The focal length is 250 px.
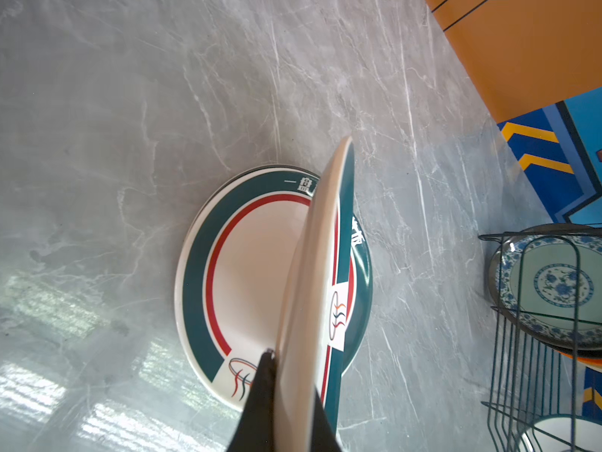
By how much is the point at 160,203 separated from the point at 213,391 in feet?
0.422

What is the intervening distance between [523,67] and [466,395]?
483 mm

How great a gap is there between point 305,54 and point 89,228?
9.70 inches

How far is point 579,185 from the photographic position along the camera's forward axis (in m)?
0.551

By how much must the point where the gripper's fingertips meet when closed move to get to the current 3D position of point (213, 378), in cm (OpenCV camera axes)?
(-5.1, 4.6, 7.3)

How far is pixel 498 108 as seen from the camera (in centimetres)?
49.8

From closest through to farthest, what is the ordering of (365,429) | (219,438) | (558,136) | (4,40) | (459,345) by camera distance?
(4,40) → (219,438) → (365,429) → (459,345) → (558,136)

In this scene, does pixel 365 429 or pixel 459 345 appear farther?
pixel 459 345

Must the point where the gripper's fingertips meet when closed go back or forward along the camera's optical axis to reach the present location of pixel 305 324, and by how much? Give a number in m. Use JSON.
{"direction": "back", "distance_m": 0.024}

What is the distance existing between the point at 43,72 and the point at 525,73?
62.1 centimetres

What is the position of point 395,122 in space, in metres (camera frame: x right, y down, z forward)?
(0.120, -0.125, 0.334)

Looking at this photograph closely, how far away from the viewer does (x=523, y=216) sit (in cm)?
52.7

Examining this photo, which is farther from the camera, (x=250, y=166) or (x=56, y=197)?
(x=250, y=166)

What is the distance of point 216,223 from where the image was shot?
17.8 cm

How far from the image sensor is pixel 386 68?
33.2 cm

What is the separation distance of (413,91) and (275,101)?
0.224 metres

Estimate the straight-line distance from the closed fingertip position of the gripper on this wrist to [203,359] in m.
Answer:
0.097

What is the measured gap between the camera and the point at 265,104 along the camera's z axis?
0.234 m

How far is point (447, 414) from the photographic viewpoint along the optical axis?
0.351m

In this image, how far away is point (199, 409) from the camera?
7.39 inches

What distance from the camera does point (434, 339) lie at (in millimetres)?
347

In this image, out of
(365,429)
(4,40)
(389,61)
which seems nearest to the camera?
(4,40)

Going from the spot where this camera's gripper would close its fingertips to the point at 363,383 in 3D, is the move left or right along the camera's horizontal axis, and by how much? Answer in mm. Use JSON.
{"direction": "right", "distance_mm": 72}

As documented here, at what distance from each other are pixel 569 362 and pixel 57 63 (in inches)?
36.74

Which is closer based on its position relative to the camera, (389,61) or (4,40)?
(4,40)

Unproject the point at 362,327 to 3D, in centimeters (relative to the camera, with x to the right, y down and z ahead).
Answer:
(5.7, 8.9, 24.6)

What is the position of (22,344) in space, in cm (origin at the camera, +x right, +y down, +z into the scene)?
(-16.4, 6.5, 13.7)
